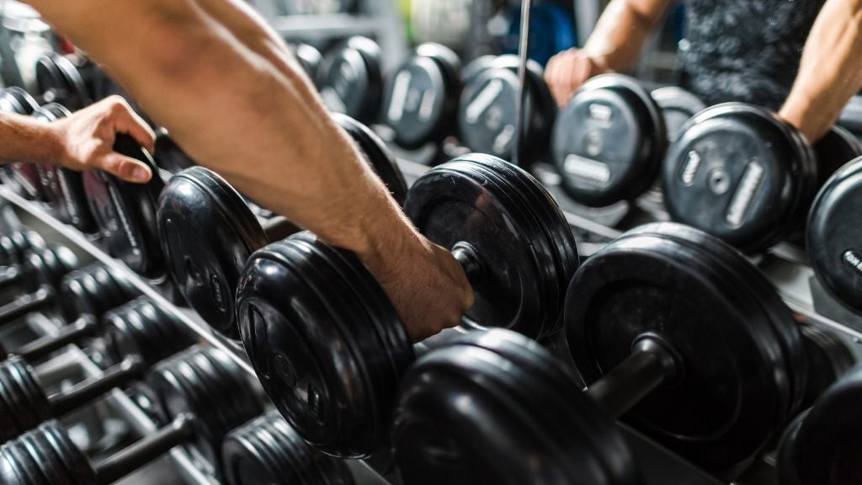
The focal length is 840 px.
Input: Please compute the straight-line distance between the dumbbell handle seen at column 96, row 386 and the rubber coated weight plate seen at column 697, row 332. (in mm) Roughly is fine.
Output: 698 millimetres
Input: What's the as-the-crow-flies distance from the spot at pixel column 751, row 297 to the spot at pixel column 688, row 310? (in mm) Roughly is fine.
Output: 45 millimetres
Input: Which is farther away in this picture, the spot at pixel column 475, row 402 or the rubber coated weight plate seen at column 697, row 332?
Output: the rubber coated weight plate seen at column 697, row 332
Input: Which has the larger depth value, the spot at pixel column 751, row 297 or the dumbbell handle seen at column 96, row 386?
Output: the dumbbell handle seen at column 96, row 386
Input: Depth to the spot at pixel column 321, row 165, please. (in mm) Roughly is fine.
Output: 568 millimetres
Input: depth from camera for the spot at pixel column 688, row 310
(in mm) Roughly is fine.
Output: 587 millimetres
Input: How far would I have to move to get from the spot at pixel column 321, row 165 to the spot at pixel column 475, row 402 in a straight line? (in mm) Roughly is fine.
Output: 190 millimetres
